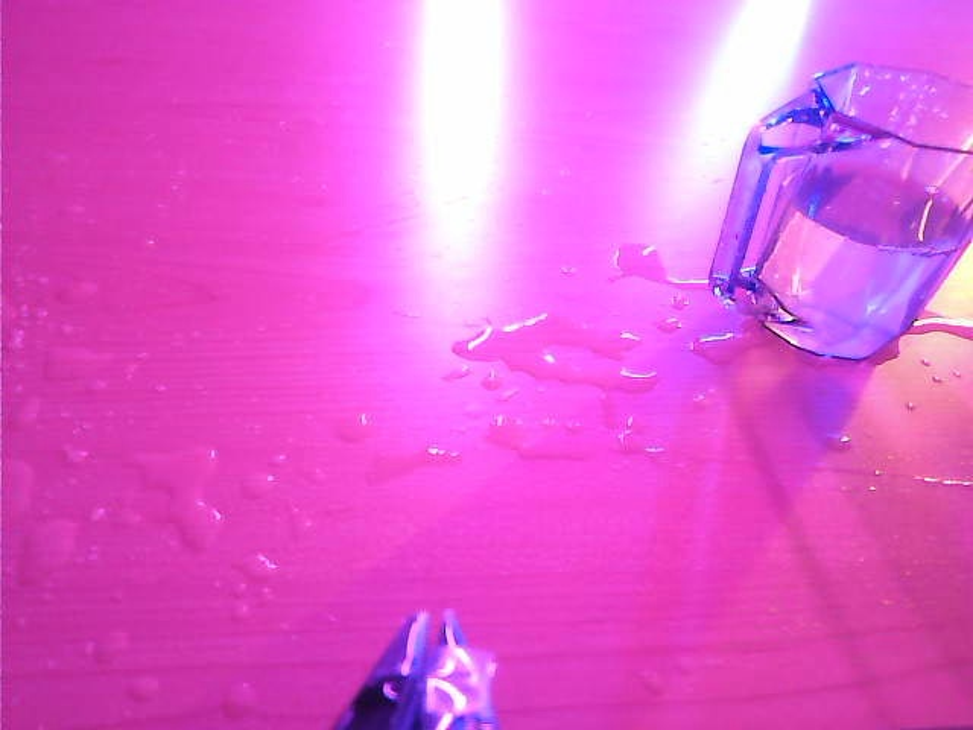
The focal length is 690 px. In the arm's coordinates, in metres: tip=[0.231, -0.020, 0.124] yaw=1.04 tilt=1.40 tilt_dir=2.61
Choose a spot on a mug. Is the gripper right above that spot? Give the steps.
Mug: pixel (852, 213)
Spot straight below the gripper: below the picture
Offset right in the picture ≈ 0.140 m
Offset up in the picture ≈ 0.191 m
Picture right, in the arm's axes = (cos(yaw), sin(yaw)) = (cos(1.04), sin(1.04)) = (0.506, 0.862)
Picture up, in the arm's axes = (-sin(yaw), cos(yaw)) = (-0.862, 0.506)
Move = offset right × picture right + offset up × picture up = 0.140 × (0.506, 0.862) + 0.191 × (-0.862, 0.506) = (-0.094, 0.217) m
Goal = tip + move = (0.231, -0.020) + (-0.094, 0.217) = (0.137, 0.197) m
Length of the move = √((-0.094)² + 0.217²) = 0.236 m
Lined up (within 0.02 m)? 0.236 ≥ 0.02, so no
